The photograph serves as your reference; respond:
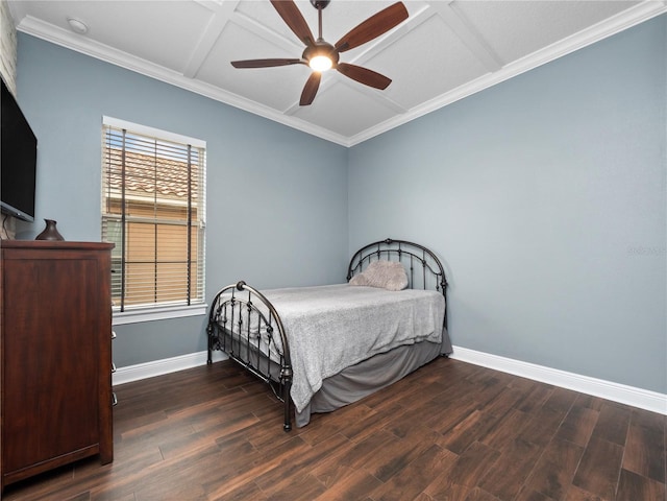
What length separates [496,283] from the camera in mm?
2842

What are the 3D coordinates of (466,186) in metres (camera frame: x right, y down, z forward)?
(1.42, -0.68, 3.09)

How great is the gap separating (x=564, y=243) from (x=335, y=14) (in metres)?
2.56

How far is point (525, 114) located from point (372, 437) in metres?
3.00

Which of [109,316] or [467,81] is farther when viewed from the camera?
[467,81]

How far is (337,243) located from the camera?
4.23 meters

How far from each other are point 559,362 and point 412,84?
9.59 feet

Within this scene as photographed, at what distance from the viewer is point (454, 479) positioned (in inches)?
56.1

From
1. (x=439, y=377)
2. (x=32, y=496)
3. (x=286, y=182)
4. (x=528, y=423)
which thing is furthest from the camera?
(x=286, y=182)

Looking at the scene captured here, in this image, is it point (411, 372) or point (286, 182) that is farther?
point (286, 182)

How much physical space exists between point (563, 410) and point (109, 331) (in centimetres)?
294

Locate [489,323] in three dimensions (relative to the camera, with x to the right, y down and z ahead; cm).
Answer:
(155, 72, 288)

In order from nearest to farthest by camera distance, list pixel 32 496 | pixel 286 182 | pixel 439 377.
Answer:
pixel 32 496 < pixel 439 377 < pixel 286 182

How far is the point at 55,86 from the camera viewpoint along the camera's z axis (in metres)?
2.28

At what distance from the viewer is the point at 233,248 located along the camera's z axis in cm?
317

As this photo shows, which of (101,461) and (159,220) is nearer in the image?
(101,461)

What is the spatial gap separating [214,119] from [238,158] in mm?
441

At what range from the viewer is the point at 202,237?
2.98 metres

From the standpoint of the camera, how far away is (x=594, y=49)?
2314 mm

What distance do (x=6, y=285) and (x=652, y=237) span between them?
3824 mm

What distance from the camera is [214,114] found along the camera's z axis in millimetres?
3072

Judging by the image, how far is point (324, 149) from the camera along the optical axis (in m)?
4.11

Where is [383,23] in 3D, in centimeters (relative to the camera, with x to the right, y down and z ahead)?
(29, -132, 169)
